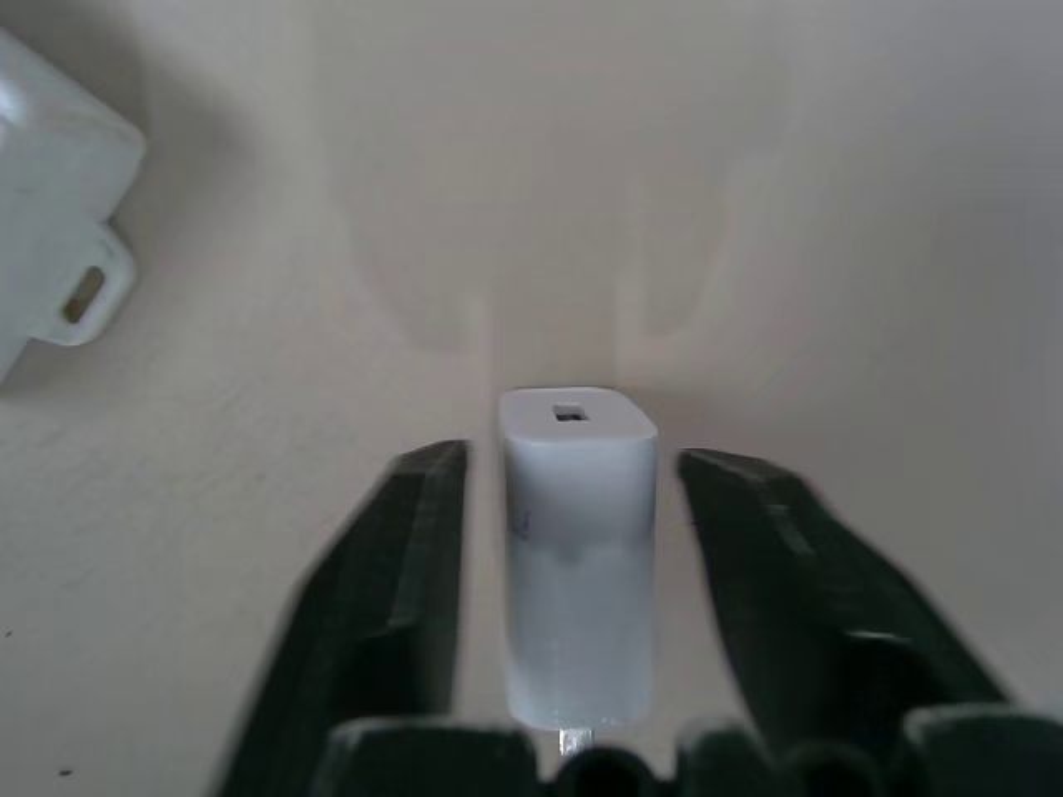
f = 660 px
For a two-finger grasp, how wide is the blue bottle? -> not visible
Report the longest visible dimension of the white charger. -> around 52 mm
